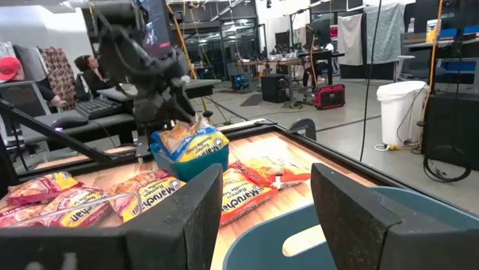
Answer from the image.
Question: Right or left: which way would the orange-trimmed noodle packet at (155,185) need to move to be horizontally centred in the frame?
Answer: right

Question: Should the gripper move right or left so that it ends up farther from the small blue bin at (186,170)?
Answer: right

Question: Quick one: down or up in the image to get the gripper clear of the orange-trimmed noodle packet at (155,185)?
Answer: up

